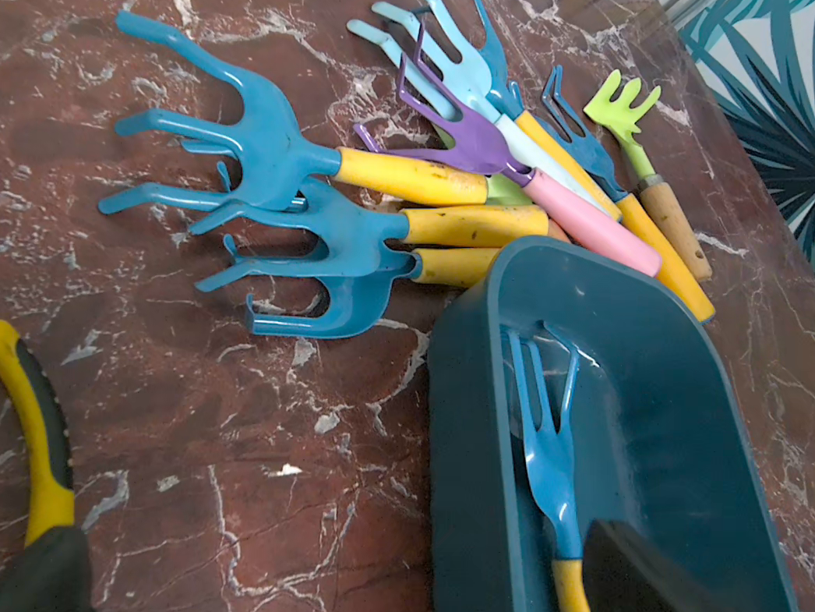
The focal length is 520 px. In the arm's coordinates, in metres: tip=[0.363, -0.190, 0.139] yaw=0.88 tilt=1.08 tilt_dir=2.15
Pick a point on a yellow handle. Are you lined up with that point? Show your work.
Yellow handle: at (427, 183)
Going straight down, the gripper lands at: (172, 562)
Error right in the picture ≈ 0.111 m
Error up in the picture ≈ 0.178 m
Picture right, in the arm's axes = (cos(yaw), sin(yaw)) = (cos(0.88), sin(0.88)) = (0.637, 0.771)
Picture up, in the arm's axes = (-sin(yaw), cos(yaw)) = (-0.771, 0.637)
Move = error right × picture right + error up × picture up = 0.111 × (0.637, 0.771) + 0.178 × (-0.771, 0.637) = (-0.067, 0.199) m
Goal = tip + move = (0.363, -0.190) + (-0.067, 0.199) = (0.296, 0.009) m
Length of the move = √((-0.067)² + 0.199²) = 0.210 m
Lined up (within 0.02 m)? 0.210 ≥ 0.02, so no
